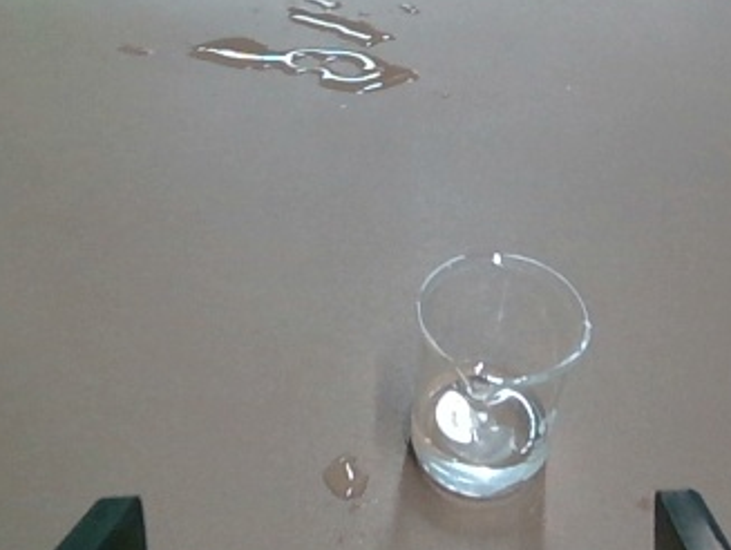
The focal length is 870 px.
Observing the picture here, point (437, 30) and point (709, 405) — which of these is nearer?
point (709, 405)

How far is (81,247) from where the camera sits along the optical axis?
0.355m

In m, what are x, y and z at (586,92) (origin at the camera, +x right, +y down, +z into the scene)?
(0.123, -0.101, 0.467)

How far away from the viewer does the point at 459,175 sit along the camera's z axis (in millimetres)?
402

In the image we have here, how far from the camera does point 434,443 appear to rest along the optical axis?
27.8cm

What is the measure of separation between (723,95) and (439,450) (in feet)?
1.011

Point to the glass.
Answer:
(499, 374)

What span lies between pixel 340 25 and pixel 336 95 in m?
0.081

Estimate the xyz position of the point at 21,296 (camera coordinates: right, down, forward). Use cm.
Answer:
(-12.5, 0.7, 33.4)

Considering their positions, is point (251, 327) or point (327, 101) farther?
point (327, 101)

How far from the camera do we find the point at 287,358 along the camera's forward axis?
1.030ft

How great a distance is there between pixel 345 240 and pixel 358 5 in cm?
23.3

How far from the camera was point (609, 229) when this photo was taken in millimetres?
374

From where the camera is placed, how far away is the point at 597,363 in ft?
1.032

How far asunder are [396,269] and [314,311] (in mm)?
41

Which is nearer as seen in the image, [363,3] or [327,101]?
[327,101]

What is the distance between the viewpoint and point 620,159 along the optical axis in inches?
16.40

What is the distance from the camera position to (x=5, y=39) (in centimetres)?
48.4
